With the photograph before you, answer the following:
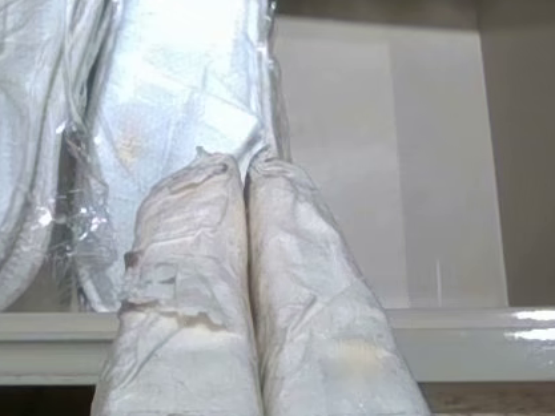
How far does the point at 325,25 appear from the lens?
535mm

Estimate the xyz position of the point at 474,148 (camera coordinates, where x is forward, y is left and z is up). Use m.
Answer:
(0.515, -0.111, 0.034)

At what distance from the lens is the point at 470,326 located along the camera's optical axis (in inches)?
12.69

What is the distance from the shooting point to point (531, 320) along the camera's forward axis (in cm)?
32.9

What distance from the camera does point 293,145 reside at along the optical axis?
50.8 centimetres

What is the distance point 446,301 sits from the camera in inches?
19.29

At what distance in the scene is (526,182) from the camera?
46.2cm

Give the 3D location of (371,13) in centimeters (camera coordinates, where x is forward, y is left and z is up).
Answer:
(53.8, -5.5, 11.8)

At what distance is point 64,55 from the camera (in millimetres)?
414

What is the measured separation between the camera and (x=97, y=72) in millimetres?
443

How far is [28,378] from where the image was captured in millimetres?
278

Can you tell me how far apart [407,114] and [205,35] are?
129mm

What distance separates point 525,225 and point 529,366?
0.518ft

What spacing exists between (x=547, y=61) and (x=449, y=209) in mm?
107

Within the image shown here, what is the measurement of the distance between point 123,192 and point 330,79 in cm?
17.3

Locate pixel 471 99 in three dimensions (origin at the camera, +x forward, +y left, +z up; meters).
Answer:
(0.524, -0.111, 0.063)
